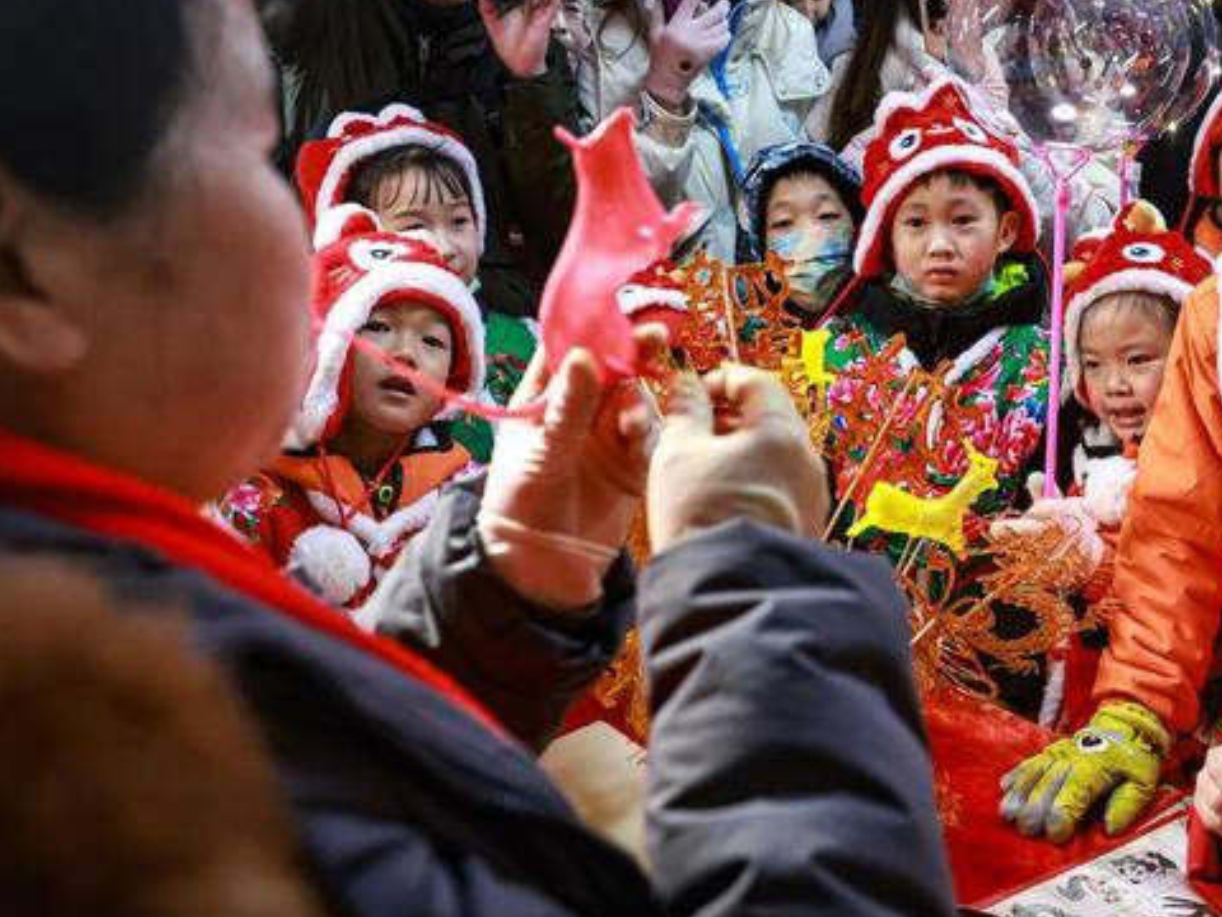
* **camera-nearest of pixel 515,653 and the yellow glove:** pixel 515,653
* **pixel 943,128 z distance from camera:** 2.09 metres
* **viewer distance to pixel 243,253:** 0.84 metres
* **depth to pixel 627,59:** 2.67 metres
